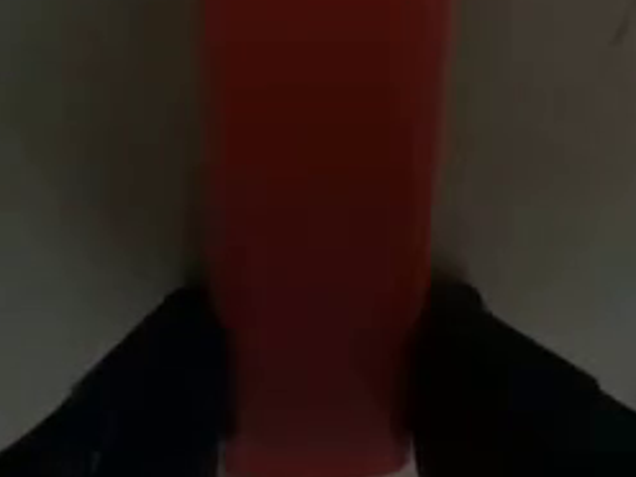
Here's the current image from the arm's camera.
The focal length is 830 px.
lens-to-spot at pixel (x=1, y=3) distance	8.0 centimetres
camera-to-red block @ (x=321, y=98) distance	8.3 centimetres
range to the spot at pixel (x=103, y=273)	9.6 centimetres
